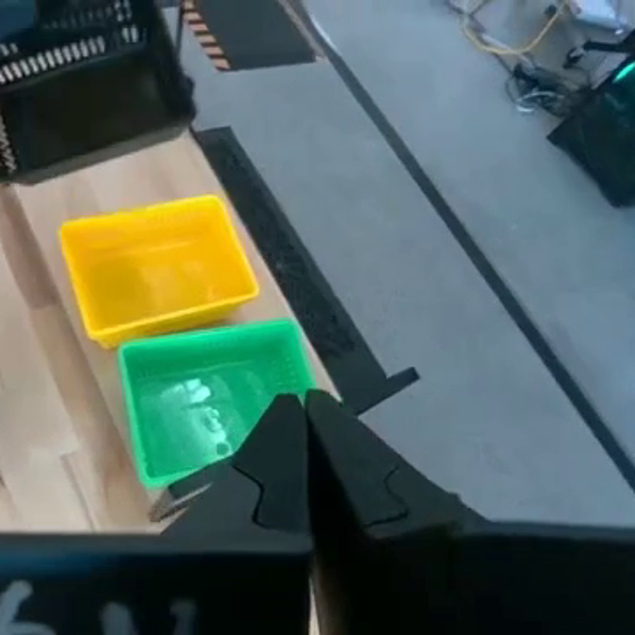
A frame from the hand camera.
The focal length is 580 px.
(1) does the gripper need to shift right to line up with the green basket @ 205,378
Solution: no
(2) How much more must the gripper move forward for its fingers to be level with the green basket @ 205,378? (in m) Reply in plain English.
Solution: Counting only the direction the gripper points, the green basket @ 205,378 is ahead of the jaw tips by 0.377 m.
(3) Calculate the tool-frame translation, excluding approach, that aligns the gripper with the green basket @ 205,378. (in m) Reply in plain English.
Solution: The alignment correction needed for the green basket @ 205,378 in the gripper's own frame is 0.042 m to the left and 0.177 m down.
